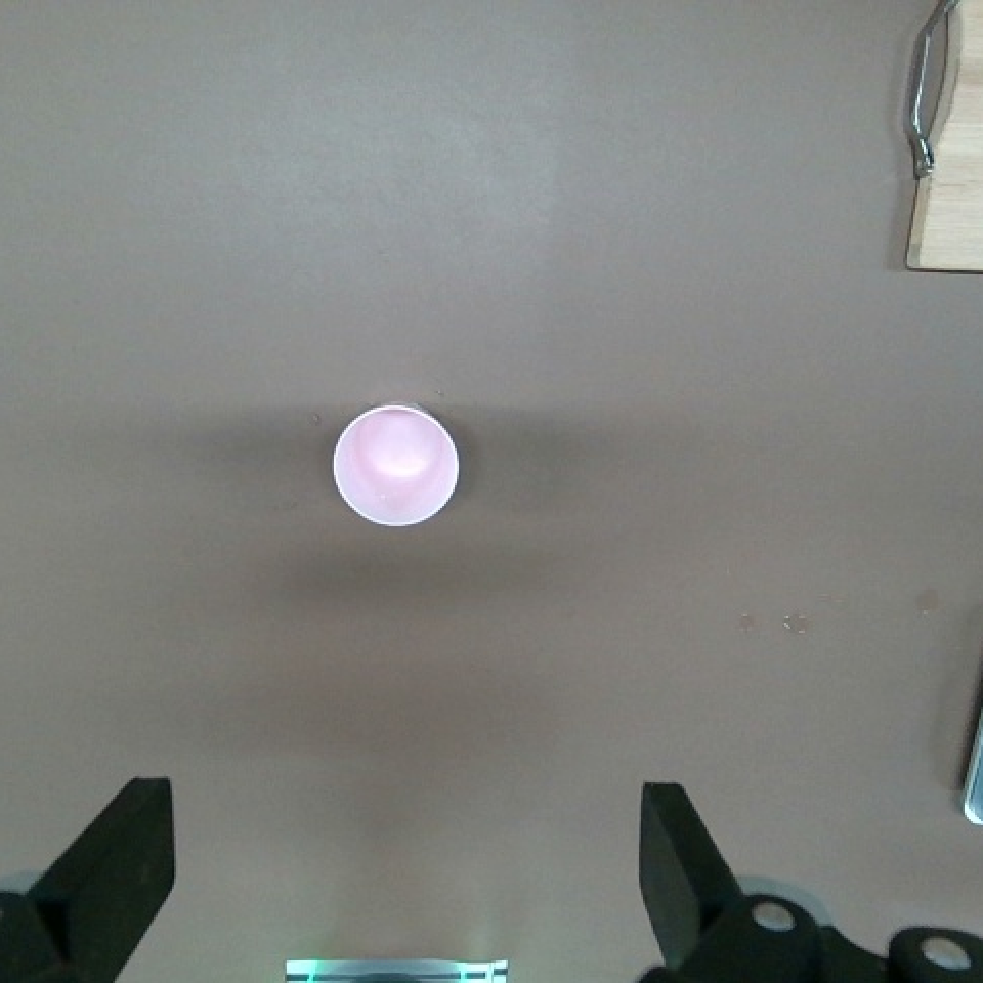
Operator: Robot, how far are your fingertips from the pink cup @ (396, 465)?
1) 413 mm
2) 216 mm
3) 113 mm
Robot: 1) 413 mm
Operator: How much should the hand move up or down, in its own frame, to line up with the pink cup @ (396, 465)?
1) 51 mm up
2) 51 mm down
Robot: 1) 51 mm up
